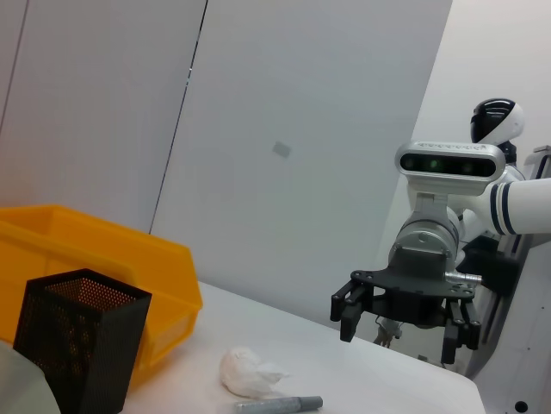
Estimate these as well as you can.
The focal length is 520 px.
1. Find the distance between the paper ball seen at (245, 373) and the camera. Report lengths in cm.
roughly 58.2 cm
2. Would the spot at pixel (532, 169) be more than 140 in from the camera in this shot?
no
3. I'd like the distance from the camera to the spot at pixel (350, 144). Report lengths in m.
roughly 0.887 m
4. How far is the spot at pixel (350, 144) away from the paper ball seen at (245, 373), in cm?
roughly 45.2 cm
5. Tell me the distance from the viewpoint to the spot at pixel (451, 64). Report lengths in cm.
roughly 247.7 cm
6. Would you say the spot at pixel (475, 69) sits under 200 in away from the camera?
yes
